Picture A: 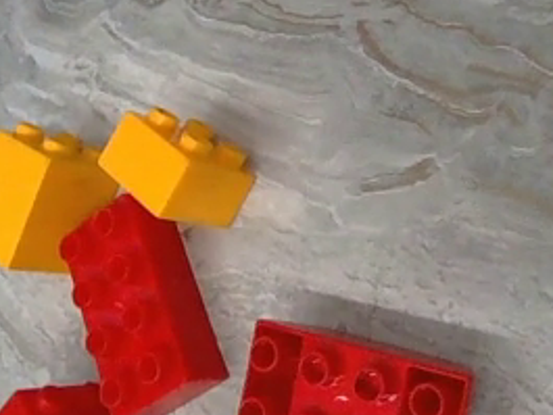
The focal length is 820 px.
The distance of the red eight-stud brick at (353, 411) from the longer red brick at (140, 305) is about 8cm.
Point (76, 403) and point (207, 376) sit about 5cm from each other.
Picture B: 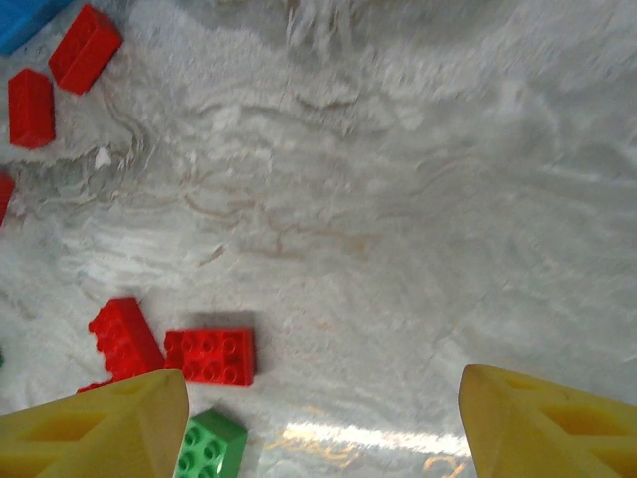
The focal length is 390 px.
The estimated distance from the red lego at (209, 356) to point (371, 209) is 13cm.
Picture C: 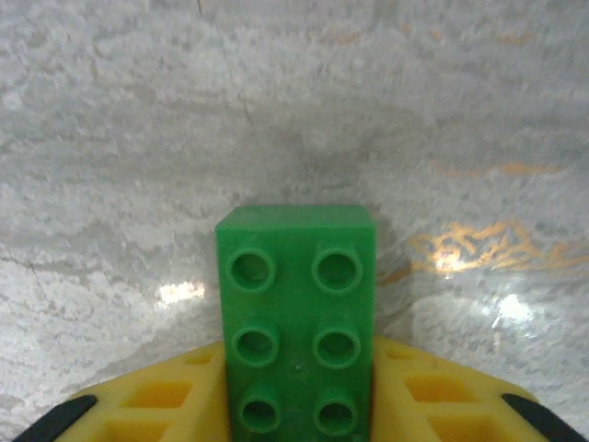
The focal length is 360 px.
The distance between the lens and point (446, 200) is 8cm.
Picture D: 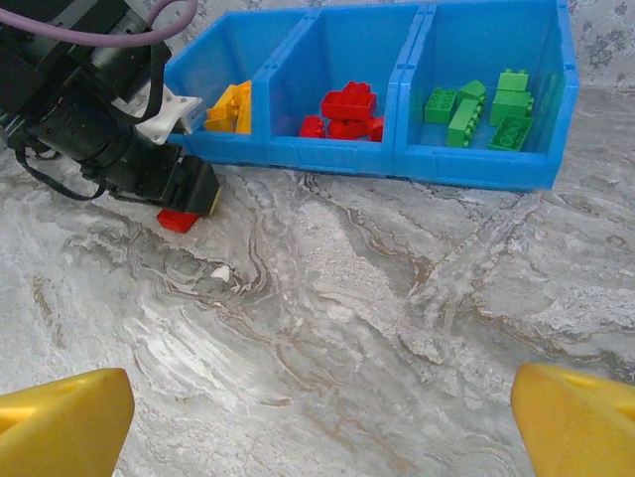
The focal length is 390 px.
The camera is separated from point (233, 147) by 46cm.
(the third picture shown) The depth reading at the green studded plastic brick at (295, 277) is 7cm.
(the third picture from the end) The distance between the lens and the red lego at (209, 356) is 23cm.
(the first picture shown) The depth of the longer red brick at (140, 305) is 25cm.
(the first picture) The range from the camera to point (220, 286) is 26cm.
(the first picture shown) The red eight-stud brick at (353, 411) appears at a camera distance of 21cm.
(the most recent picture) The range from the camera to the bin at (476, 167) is 38cm.
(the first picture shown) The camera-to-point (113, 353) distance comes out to 26cm.
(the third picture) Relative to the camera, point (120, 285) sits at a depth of 10cm.
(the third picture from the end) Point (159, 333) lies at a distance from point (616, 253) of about 27cm.
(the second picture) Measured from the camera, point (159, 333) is 27cm away.
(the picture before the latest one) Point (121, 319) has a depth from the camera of 10cm.
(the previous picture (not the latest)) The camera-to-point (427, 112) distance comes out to 8cm.
